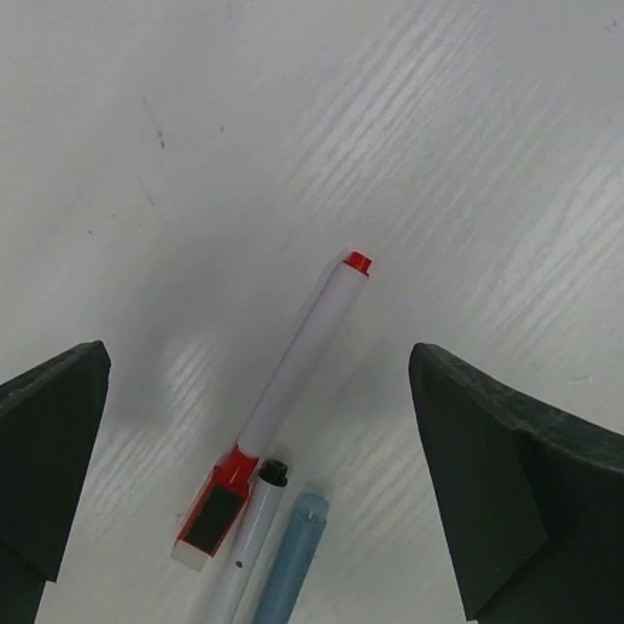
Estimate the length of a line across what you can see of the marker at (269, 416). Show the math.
Physical size: about 11.7 cm
Edge pixels: (183, 563), (365, 256)
Size in pixels = sqrt((365 - 183)^2 + (563 - 256)^2) = 357 px
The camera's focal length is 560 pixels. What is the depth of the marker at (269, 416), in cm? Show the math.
Depth = focal length * physical size / size in pixels = 560 * 11.7 / 357 = 18.4 cm
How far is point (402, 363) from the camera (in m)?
0.180
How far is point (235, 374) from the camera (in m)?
0.179
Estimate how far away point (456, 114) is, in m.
0.173
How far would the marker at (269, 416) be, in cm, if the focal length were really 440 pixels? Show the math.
Depth = focal length * physical size / size in pixels = 440 * 11.7 / 357 = 14.4 cm
